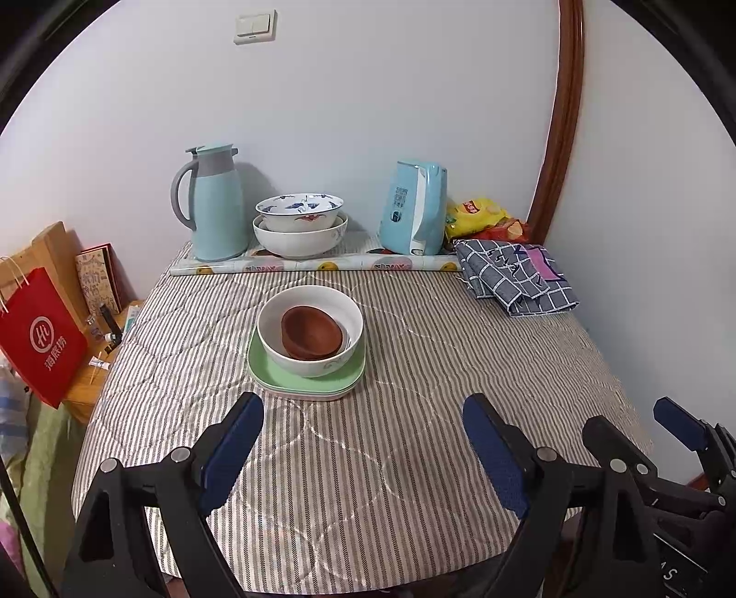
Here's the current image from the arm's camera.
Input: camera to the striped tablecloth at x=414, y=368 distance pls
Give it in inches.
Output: From the lens, the striped tablecloth at x=414, y=368 is about 14.9 inches away.
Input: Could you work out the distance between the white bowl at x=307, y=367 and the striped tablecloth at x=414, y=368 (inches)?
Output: The distance of the white bowl at x=307, y=367 from the striped tablecloth at x=414, y=368 is about 6.2 inches.
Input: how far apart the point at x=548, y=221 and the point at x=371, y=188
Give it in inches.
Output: Taking depth into account, the point at x=548, y=221 and the point at x=371, y=188 are 21.4 inches apart.
